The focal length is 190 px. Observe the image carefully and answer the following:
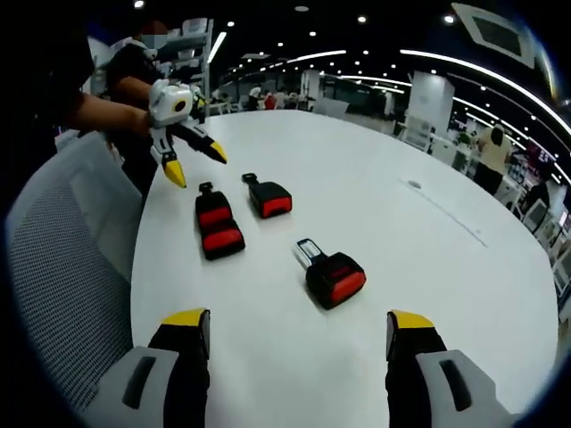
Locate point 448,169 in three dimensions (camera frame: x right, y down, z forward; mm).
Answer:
(760, -247, 655)

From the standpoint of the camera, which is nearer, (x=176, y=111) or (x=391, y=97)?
(x=176, y=111)

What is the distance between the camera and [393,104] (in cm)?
424.2

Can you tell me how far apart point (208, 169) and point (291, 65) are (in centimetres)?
640.1

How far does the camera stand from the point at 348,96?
4703 millimetres

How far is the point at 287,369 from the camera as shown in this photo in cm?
12.4

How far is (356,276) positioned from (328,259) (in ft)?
0.113

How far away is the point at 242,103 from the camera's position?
15.868ft

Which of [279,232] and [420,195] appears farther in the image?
[420,195]

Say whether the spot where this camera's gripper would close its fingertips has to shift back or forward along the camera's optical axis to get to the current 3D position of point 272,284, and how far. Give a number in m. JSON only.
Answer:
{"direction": "forward", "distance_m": 0.069}

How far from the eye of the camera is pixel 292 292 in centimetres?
18.8

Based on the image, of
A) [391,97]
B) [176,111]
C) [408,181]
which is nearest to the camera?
[176,111]

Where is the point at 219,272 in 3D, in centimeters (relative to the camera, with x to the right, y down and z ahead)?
(-8.2, 5.9, 20.0)

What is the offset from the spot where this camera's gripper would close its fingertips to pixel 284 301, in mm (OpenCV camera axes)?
(-11, 20, 53)

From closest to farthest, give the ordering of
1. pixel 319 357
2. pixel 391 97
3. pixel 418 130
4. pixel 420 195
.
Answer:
pixel 319 357 → pixel 420 195 → pixel 418 130 → pixel 391 97

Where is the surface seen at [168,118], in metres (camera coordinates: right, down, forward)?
(-0.213, -0.178, 0.241)

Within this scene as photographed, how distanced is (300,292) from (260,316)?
50mm

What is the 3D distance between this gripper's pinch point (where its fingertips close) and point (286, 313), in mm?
52

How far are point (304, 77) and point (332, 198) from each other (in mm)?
6344

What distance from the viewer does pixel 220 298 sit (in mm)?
175

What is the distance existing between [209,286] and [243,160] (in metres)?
0.370

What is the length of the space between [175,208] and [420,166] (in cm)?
79.3

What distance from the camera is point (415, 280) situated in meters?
0.199

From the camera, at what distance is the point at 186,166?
17.27 inches

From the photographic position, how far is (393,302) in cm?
17.7

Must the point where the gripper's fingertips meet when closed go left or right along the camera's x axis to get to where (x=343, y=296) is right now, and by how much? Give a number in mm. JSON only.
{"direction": "right", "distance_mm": 46}

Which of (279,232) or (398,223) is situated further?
(398,223)
